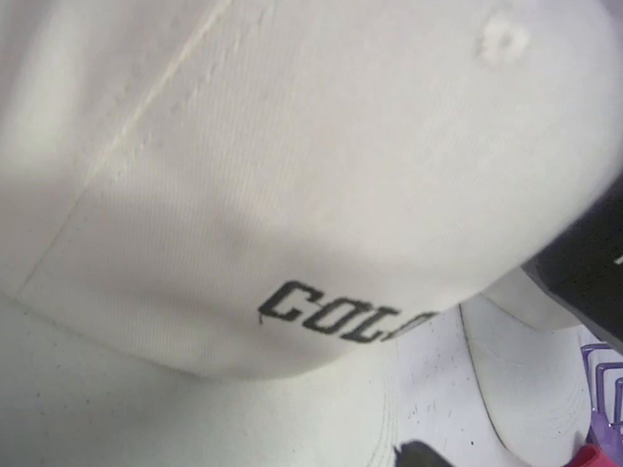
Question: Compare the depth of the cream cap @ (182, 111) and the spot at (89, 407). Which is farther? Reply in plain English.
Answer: As for the cream cap @ (182, 111) and the spot at (89, 407), the farther away is the spot at (89, 407).

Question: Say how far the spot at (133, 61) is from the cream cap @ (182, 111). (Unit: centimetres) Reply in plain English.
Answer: The Euclidean distance from the spot at (133, 61) to the cream cap @ (182, 111) measures 1.1 cm.

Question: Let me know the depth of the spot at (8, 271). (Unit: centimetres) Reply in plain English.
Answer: Relative to the camera, the spot at (8, 271) sits at a depth of 8.1 cm.

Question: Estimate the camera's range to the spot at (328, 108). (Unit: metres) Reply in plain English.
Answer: The depth of the spot at (328, 108) is 0.074 m.

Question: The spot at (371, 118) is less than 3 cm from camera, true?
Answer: no

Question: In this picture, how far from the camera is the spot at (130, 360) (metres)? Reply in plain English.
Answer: From the lens, the spot at (130, 360) is about 0.114 m away.

